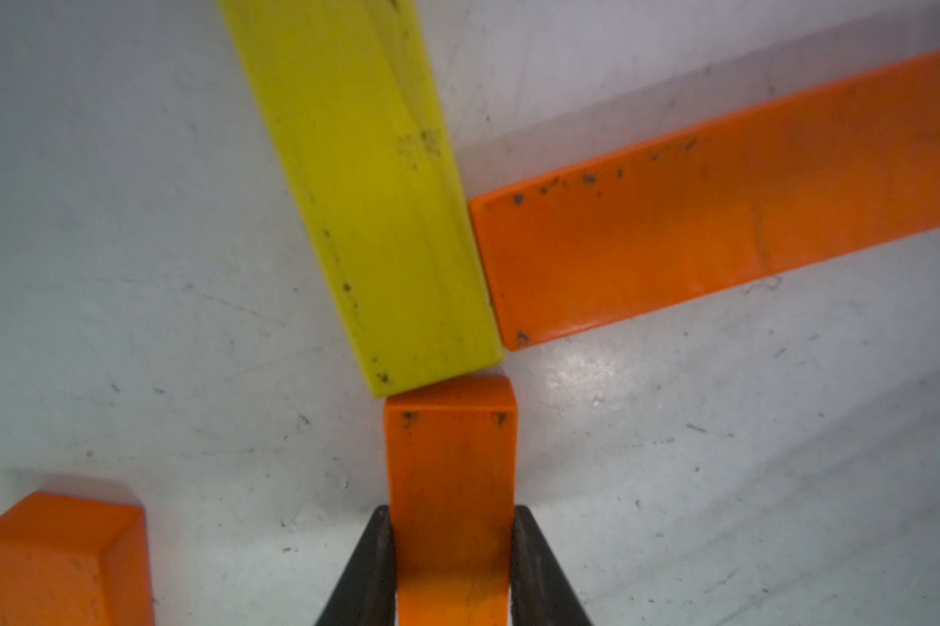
Q1. The loose orange block at (65,569) vs. the short orange block at (452,468) — which is nearer the gripper?
A1. The short orange block

Q2. Please state the horizontal and vertical adjustment that aligns the gripper's axis with the long orange block at (697,214).
A2. 4.3cm right / 7.4cm up

Q3. Is the yellow block at (376,204) rightward of where the gripper currently is?
A3. No

